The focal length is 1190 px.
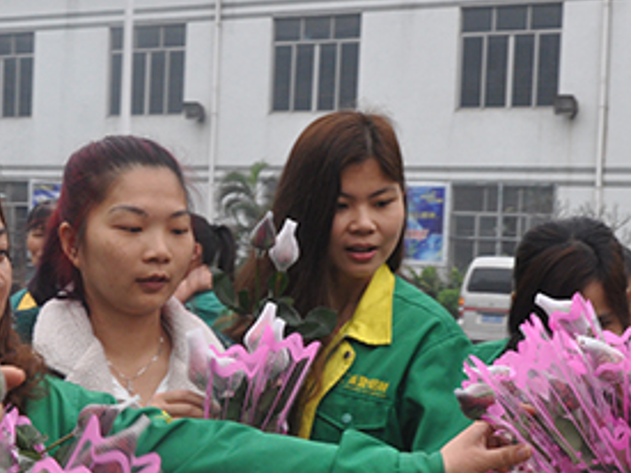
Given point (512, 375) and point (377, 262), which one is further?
point (377, 262)

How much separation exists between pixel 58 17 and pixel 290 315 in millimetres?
22466

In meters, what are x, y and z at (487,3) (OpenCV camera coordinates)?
(2.97, -4.00, 20.66)

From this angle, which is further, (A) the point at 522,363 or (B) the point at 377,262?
(B) the point at 377,262

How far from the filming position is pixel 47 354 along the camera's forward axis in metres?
2.20

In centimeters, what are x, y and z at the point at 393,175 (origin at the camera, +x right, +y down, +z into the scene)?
(16, -12, 246)

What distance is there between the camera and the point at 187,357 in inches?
89.8

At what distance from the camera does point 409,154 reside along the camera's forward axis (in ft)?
69.7

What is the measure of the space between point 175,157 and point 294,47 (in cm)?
2027

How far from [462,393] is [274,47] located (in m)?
21.0

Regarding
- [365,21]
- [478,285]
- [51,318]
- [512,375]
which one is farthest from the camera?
[365,21]

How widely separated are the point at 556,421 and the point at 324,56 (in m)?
20.8

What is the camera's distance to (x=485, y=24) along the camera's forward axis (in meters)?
20.8

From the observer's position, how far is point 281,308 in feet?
7.51

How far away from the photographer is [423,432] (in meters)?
2.19

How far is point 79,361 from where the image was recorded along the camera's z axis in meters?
2.19

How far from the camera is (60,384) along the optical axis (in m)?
1.84

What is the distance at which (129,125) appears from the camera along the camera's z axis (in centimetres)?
2300

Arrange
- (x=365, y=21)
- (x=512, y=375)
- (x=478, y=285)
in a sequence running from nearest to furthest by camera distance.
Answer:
(x=512, y=375)
(x=478, y=285)
(x=365, y=21)

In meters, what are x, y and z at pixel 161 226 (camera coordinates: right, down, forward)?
(-0.29, -0.02, 2.27)

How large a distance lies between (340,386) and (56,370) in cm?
53

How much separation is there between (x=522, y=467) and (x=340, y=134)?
816 millimetres

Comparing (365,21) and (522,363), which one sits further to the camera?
(365,21)
